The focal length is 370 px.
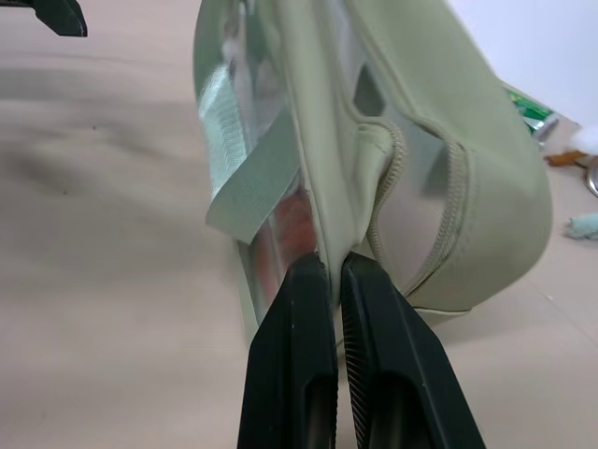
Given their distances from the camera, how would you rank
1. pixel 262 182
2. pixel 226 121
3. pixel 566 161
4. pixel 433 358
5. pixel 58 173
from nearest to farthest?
pixel 433 358
pixel 262 182
pixel 226 121
pixel 58 173
pixel 566 161

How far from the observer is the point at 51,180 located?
26.2cm

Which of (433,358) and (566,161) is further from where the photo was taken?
(566,161)

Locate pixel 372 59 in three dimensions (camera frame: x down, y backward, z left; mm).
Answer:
(-54, -121, -25)

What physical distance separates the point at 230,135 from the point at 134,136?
0.165 metres

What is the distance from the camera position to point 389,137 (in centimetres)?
11.3

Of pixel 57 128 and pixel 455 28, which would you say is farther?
pixel 57 128

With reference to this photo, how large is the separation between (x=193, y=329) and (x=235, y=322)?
0.078ft

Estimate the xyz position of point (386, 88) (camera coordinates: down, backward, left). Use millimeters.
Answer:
(-44, -119, -29)

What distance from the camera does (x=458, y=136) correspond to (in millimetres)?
109

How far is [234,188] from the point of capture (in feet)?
0.516

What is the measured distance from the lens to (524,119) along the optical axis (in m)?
0.435

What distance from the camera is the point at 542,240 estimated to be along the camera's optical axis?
0.119 metres

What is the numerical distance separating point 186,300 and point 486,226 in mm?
169

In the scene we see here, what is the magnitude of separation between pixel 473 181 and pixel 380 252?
3.2 cm

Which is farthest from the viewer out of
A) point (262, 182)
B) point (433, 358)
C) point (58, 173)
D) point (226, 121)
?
point (58, 173)

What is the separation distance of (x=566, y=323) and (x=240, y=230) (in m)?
0.249

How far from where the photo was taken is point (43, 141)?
0.290 m

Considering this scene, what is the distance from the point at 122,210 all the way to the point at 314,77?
195 millimetres

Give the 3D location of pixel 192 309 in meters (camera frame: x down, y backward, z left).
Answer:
(0.050, -0.214, 0.060)

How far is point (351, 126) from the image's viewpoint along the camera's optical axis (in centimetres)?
11.7

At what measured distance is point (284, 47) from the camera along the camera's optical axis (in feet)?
0.366
